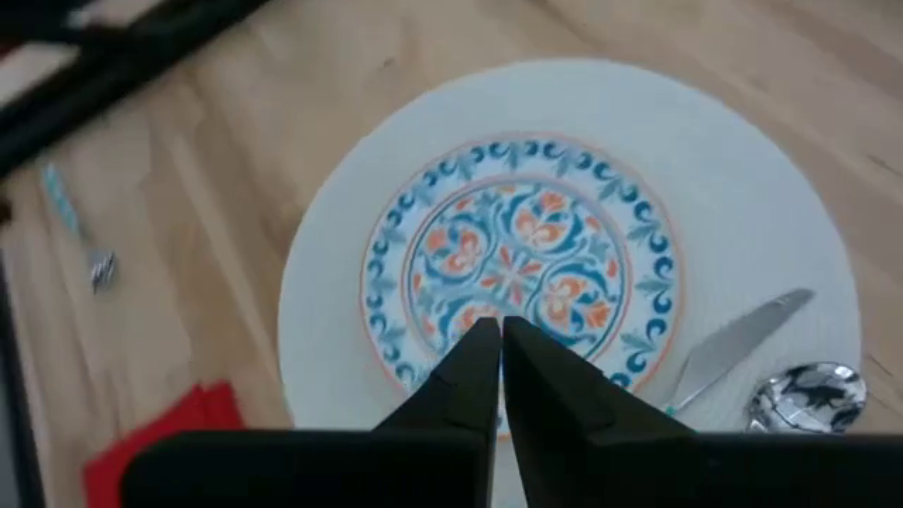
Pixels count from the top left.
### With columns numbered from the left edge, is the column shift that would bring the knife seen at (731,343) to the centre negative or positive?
negative

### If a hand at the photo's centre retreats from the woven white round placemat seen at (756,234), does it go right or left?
left

